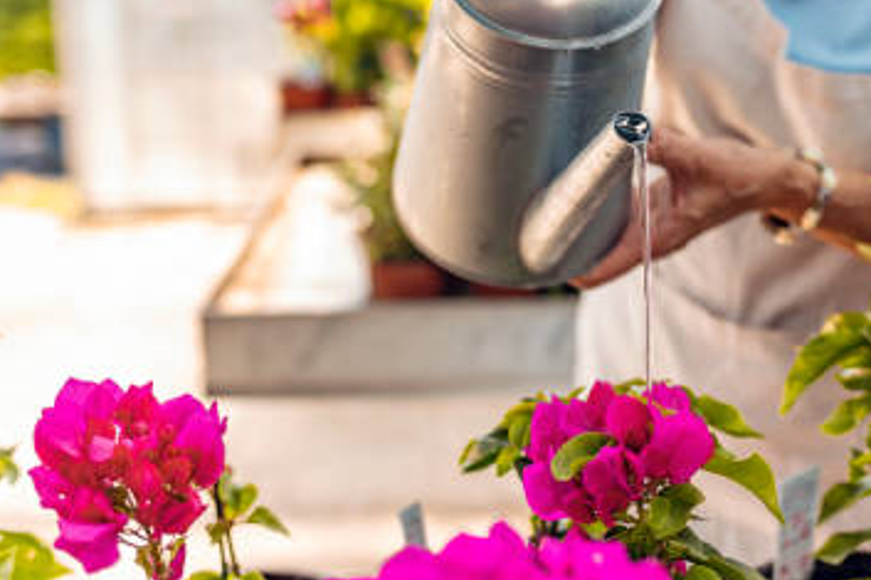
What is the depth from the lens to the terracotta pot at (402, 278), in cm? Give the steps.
Edges: (369, 282), (445, 283)
True size across the line of sight ≈ 16.7 cm
Size in pixels = √((445 − 369)² + (283 − 282)²) = 76 px
Focal length ≈ 1360 px
Depth = focal length × true size ÷ size in pixels = 1360 × 16.7 ÷ 76 = 298.8 cm
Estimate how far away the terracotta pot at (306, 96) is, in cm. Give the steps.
Edges: (279, 95), (334, 95)
True size across the line of sight ≈ 20.7 cm
Size in pixels = 334 − 279 = 55 px
Depth = focal length × true size ÷ size in pixels = 1360 × 20.7 ÷ 55 = 511.9 cm
